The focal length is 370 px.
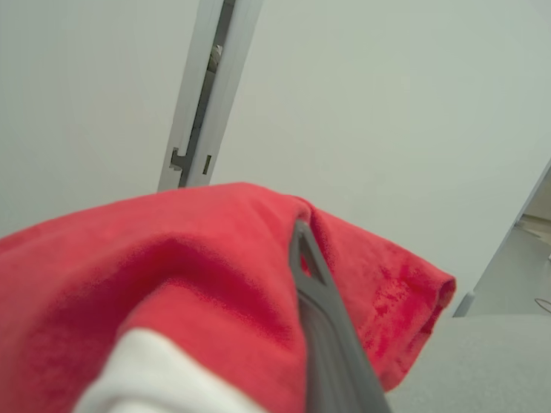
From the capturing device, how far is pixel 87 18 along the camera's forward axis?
0.460 metres

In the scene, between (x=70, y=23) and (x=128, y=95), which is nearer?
(x=70, y=23)

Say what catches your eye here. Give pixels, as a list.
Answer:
- red garment (149, 282)

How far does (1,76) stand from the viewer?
44.9 cm

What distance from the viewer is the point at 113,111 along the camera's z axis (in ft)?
1.725

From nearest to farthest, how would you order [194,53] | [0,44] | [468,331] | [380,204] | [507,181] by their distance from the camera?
[0,44]
[194,53]
[468,331]
[380,204]
[507,181]

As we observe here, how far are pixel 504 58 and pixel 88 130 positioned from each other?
0.859 metres

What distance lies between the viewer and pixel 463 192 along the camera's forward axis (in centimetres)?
95.3

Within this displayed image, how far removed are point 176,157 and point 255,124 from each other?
0.478ft

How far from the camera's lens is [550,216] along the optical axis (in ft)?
12.908

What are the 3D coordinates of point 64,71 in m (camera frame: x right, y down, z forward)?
(-0.287, -0.184, 0.477)

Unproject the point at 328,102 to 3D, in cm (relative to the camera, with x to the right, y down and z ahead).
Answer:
(9.7, -19.1, 66.5)

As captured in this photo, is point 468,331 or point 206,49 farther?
point 468,331

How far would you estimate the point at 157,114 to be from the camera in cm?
55.4

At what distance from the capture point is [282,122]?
647 mm

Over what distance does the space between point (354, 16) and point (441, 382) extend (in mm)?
569

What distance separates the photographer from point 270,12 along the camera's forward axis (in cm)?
55.1

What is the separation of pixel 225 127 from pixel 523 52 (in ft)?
2.346
